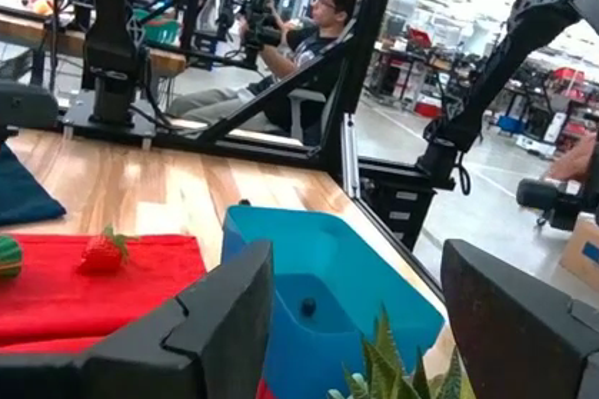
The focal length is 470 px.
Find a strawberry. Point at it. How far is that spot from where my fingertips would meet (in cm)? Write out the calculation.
Where the fingertips would meet: pixel (367, 264), depth ≈ 11.0 cm
Strawberry: pixel (103, 258), depth ≈ 39.3 cm
Forward = object depth − fingertip depth = 39.3 − 11.0 = 28.3 cm
Right of the fingertips ≈ -19.8 cm
Down from the fingertips ≈ 4.5 cm
Total distance = √(forward² + right² + down²) = √(28.3² + (-19.8)² + 4.5²) = 34.8 cm
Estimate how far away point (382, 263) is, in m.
0.413
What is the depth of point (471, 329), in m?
0.091
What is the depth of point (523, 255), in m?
3.232
